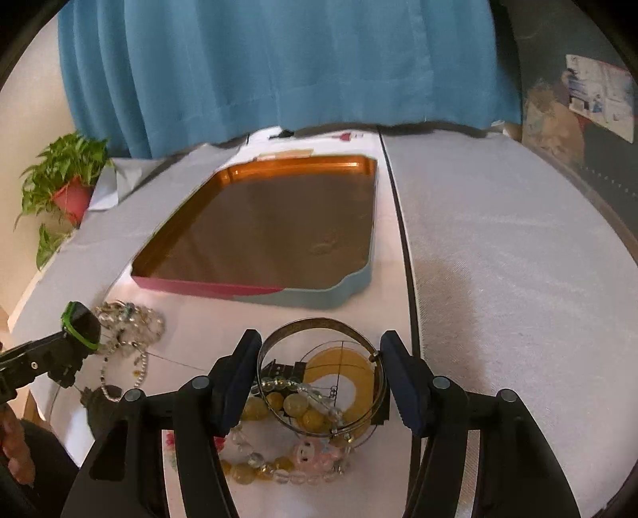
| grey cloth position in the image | (499,259) |
